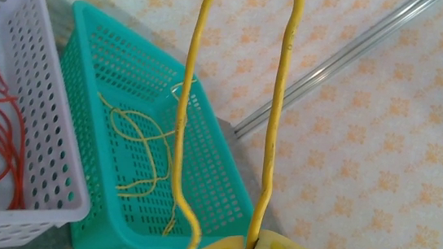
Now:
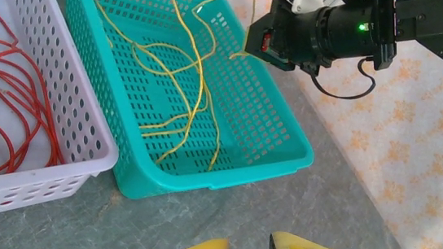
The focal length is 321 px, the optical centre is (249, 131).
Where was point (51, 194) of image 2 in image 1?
[7, 240]
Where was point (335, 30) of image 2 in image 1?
moved
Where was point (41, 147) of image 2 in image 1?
[5, 191]
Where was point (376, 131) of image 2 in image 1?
[318, 222]
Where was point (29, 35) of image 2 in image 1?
[21, 85]
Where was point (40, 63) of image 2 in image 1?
[25, 111]
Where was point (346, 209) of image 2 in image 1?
out of view
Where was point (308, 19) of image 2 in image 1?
moved
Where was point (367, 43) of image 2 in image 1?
moved
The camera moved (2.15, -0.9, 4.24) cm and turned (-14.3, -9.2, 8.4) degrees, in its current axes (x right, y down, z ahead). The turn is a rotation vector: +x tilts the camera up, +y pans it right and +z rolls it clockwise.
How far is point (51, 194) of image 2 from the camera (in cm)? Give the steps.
In image 1: (7, 240)
Lens distortion: small
Without the rotation = (7, 240) rotated by (14.3, 9.2, -8.4) degrees = (100, 176)
Shift in x = 100 - 51 = 49 px
Pixels from centre = 100 - 249 = -149 px
Depth = (focal length · move right - pixels from centre · move ahead) / shift = (321 · 2.15 - (-149) · 4.24) / 49 = (690.15 - (-631.76)) / 49 = 1321.91 / 49 = 27.0 cm
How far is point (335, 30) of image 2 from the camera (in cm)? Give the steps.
In image 1: it moved, so can't triangulate
Estimated depth ≈ 32.5 cm
